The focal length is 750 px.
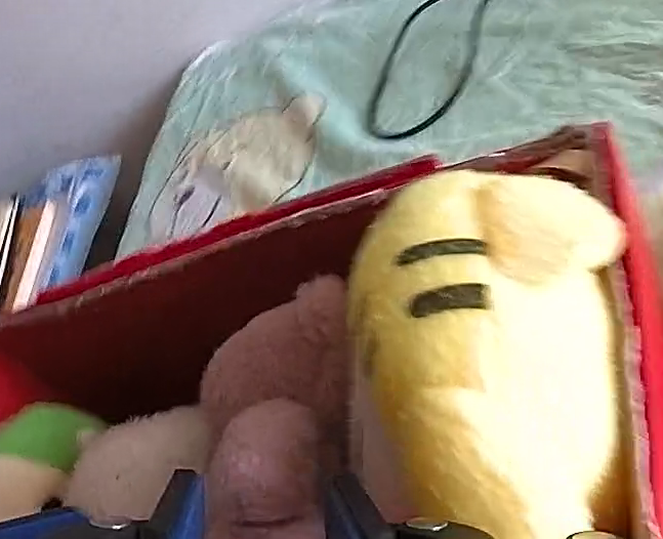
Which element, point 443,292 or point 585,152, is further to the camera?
point 585,152

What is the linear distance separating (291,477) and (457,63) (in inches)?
14.23

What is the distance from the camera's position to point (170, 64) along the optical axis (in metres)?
0.704

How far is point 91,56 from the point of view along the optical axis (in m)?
0.703

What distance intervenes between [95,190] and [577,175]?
567 millimetres

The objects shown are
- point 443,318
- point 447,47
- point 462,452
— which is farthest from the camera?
point 447,47

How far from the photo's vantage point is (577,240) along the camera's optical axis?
0.521ft

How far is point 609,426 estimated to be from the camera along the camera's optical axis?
15.1cm

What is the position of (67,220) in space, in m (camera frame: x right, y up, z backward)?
(-0.237, 0.045, -0.661)

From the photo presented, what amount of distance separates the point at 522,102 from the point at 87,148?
0.528m

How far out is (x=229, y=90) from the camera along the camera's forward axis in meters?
0.616

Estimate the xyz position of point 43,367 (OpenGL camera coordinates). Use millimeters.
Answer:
(-136, -46, -345)

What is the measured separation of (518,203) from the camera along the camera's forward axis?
0.546ft

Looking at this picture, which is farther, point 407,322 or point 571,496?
point 407,322

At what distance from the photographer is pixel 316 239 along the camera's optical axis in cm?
25.5

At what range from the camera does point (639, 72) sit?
1.269 feet

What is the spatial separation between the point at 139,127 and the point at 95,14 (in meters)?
0.140

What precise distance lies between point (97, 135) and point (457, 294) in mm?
700

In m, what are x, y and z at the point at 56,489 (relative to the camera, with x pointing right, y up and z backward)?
(-0.106, -0.086, -0.277)

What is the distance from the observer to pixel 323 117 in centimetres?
51.4

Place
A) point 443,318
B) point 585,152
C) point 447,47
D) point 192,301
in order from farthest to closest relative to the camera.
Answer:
point 447,47, point 192,301, point 585,152, point 443,318

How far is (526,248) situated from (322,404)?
80 mm

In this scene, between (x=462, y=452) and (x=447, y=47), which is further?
(x=447, y=47)
